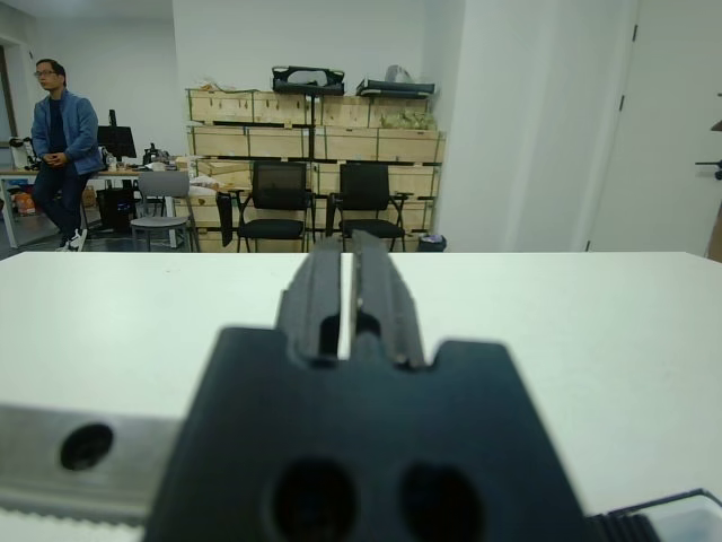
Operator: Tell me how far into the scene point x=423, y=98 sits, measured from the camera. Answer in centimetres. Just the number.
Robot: 264.8
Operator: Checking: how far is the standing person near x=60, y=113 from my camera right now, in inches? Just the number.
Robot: 95.1
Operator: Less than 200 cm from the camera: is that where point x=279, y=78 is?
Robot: No
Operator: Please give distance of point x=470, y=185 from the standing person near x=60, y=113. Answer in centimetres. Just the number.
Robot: 310.0
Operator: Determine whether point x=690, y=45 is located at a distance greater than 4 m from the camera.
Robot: No
